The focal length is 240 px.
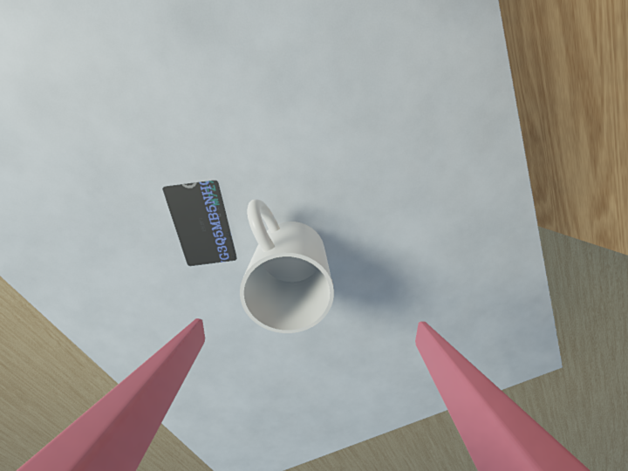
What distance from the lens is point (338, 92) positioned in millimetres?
212

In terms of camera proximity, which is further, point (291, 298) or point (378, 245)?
point (378, 245)

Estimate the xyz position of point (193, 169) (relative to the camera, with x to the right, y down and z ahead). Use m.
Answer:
(-0.114, -0.062, 0.228)

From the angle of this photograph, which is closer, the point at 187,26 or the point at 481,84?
the point at 187,26

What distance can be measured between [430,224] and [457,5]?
185 millimetres

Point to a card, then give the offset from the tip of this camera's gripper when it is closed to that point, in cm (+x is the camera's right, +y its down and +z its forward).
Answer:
(201, 222), offset (-11.3, -6.0, 12.4)

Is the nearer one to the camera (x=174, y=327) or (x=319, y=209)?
(x=319, y=209)

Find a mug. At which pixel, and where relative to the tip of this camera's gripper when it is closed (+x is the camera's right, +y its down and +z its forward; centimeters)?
(285, 279), offset (-3.0, 0.1, 14.7)

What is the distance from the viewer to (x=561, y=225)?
21.64 inches

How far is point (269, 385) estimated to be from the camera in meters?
0.324

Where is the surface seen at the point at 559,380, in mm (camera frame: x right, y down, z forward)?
(1706, 1009, 1681)

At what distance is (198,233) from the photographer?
248 millimetres

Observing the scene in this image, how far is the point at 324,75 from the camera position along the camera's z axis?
0.208 metres

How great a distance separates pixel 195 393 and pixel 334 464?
2230 mm

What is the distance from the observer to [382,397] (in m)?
0.342

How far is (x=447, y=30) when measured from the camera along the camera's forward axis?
0.201 metres

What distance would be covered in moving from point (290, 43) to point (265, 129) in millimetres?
70

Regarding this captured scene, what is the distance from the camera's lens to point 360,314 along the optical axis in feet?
0.960

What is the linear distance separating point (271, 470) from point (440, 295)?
387 mm
